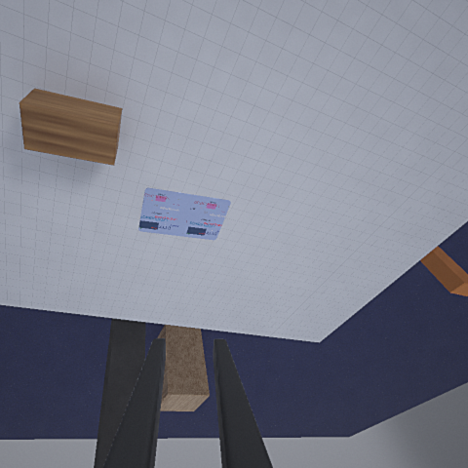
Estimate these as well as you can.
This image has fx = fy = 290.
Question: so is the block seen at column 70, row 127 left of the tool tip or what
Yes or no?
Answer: yes

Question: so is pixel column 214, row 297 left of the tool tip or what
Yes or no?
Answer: no

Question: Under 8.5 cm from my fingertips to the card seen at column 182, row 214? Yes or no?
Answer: no

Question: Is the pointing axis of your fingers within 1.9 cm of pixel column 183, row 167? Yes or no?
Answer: no

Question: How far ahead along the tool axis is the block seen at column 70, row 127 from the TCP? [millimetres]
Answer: 111 mm

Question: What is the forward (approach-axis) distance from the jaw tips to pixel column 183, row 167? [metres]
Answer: 0.166 m

